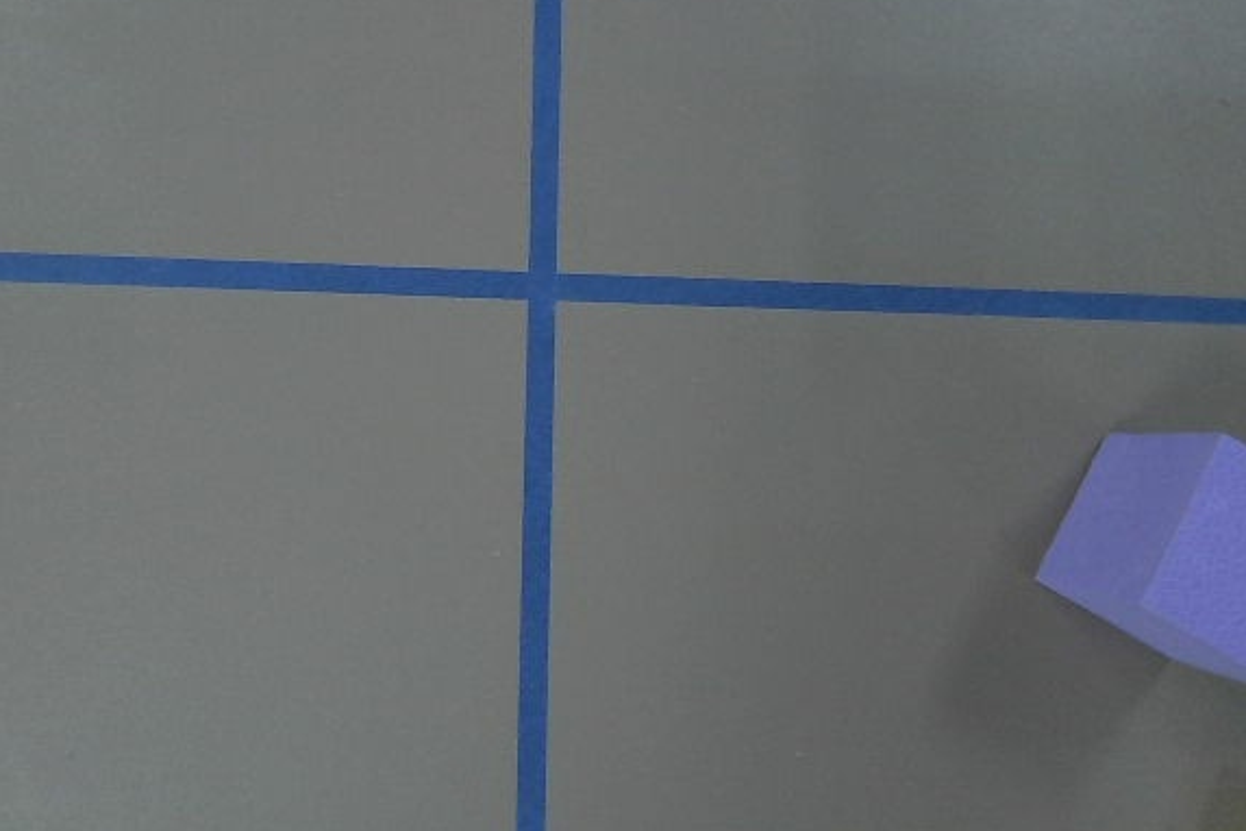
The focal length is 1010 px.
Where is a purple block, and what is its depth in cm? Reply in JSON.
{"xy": [1164, 553], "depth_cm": 30.5}
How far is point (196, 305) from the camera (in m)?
0.349
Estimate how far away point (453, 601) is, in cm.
35.0
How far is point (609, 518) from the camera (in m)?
0.355
